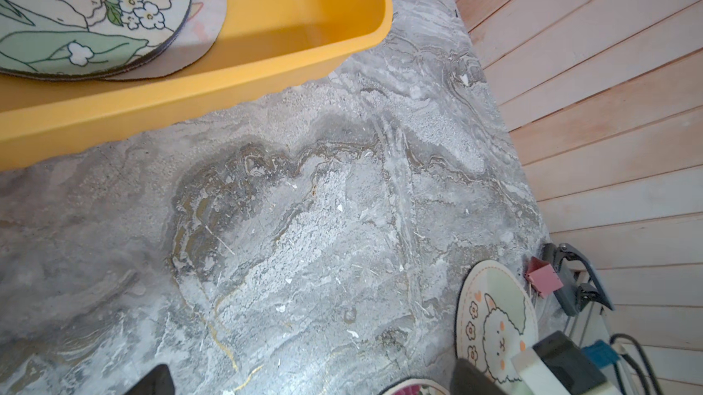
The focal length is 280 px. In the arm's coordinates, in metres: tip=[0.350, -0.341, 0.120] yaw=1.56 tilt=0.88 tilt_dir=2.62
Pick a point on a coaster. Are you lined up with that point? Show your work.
Coaster: pixel (37, 18)
Where the gripper would land, going straight down: (231, 336)
Gap right in the image: about -0.121 m
Gap up in the image: about 0.162 m
Image right, in the arm's axes = (cos(yaw), sin(yaw)) = (cos(1.56), sin(1.56)) = (0.011, 1.000)
Image up, in the arm's axes = (-sin(yaw), cos(yaw)) = (-1.000, 0.011)
Move = gap right * image right + gap up * image up = -0.121 * (0.011, 1.000) + 0.162 * (-1.000, 0.011) = (-0.163, -0.119) m
Target = tip + move = (0.350, -0.341) + (-0.163, -0.119) = (0.187, -0.460) m
Length of the move = sqrt((-0.163)^2 + (-0.119)^2) = 0.202 m
Lined up (within 0.02 m)? 0.202 >= 0.02, so no
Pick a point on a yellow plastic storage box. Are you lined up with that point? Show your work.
Yellow plastic storage box: pixel (309, 9)
Where the gripper would land, going straight down: (231, 336)
Gap right in the image: about 0.047 m
Gap up in the image: about 0.261 m
Image right, in the arm's axes = (cos(yaw), sin(yaw)) = (cos(1.56), sin(1.56)) = (0.011, 1.000)
Image up, in the arm's axes = (-sin(yaw), cos(yaw)) = (-1.000, 0.011)
Move = gap right * image right + gap up * image up = 0.047 * (0.011, 1.000) + 0.261 * (-1.000, 0.011) = (-0.260, 0.050) m
Target = tip + move = (0.350, -0.341) + (-0.260, 0.050) = (0.090, -0.291) m
Length of the move = sqrt((-0.260)^2 + 0.050^2) = 0.265 m
Lined up (within 0.02 m)? 0.265 >= 0.02, so no
